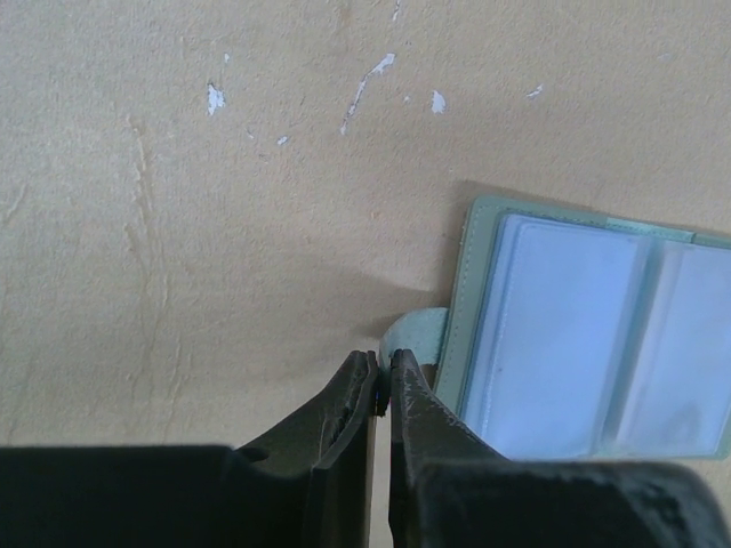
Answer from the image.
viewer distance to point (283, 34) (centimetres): 15.3
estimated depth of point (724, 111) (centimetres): 18.4
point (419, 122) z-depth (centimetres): 16.6
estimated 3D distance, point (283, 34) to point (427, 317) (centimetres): 10.5
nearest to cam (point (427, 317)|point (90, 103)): point (90, 103)
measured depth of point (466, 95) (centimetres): 16.6
